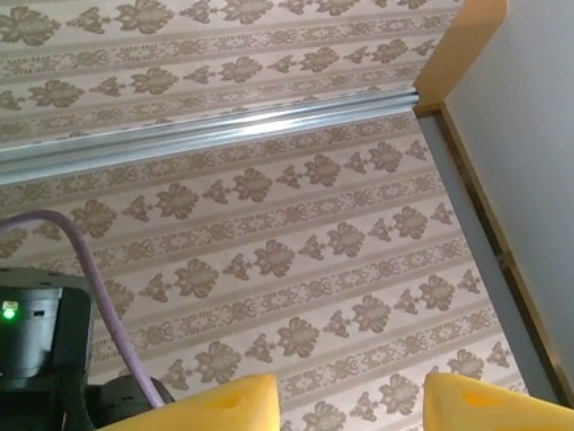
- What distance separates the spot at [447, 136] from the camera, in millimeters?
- 2649 mm
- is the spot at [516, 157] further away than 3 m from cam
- no
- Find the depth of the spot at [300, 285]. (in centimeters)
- 88.7 cm
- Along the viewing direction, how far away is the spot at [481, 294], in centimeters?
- 92.7 cm
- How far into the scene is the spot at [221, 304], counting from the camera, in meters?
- 0.858 m
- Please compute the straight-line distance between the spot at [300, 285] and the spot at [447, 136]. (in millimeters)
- 2022 mm
